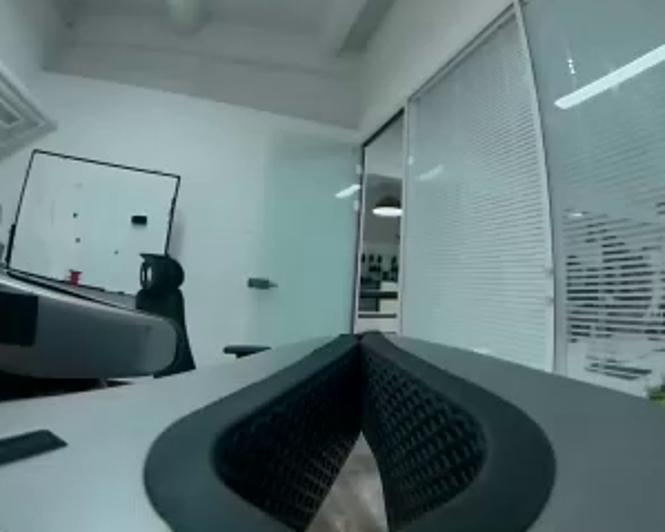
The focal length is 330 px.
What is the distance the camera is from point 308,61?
9.056 ft

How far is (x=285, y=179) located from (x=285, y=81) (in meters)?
0.930

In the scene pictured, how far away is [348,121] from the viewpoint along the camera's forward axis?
9.328 feet

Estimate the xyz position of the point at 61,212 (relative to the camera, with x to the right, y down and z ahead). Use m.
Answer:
(-1.943, -0.257, 2.109)

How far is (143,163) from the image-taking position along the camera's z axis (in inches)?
98.22

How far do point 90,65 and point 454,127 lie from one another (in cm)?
311.9

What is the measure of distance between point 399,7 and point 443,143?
1521mm

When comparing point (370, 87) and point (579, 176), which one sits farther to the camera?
point (370, 87)

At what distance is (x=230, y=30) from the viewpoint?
102.12 inches

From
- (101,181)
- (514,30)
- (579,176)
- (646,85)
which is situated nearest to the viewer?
(646,85)

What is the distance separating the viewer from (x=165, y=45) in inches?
97.55

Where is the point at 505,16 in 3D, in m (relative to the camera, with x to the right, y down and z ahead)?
(0.798, -1.106, 1.126)

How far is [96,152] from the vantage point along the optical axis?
7.901 ft

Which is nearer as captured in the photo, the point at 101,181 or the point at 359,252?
the point at 101,181

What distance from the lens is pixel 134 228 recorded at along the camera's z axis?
7.346 feet

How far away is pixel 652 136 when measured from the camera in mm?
640

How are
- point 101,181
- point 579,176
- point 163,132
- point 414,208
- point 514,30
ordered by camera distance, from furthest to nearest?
1. point 163,132
2. point 101,181
3. point 414,208
4. point 514,30
5. point 579,176

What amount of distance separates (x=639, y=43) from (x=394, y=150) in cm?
201.2

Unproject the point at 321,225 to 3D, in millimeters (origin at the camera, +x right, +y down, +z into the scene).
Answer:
(-95, -324, 2797)

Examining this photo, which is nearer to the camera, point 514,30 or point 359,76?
point 514,30

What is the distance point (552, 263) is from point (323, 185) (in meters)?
2.076

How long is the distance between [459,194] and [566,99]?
0.702 metres

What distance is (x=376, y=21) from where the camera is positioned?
8.169ft
